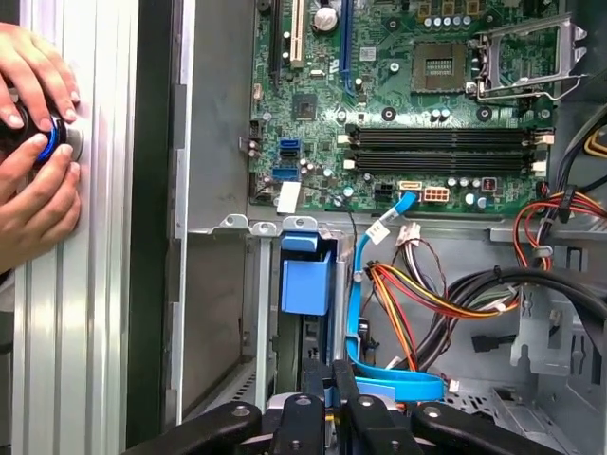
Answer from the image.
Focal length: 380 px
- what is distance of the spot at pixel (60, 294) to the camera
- 39.8cm
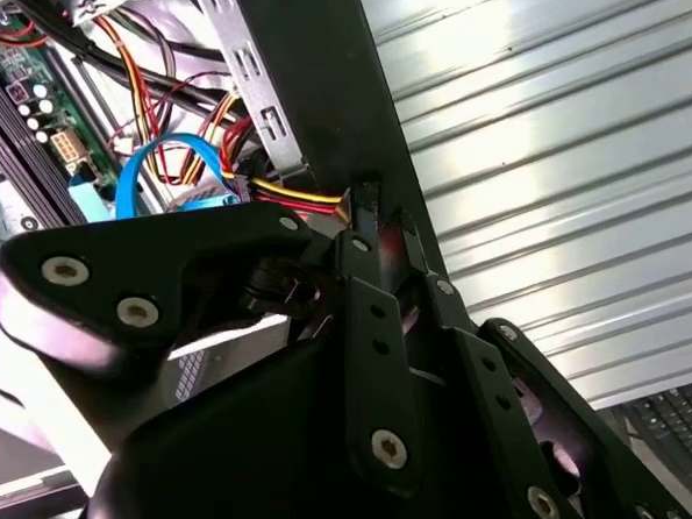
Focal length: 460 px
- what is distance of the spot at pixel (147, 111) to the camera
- 24.7cm
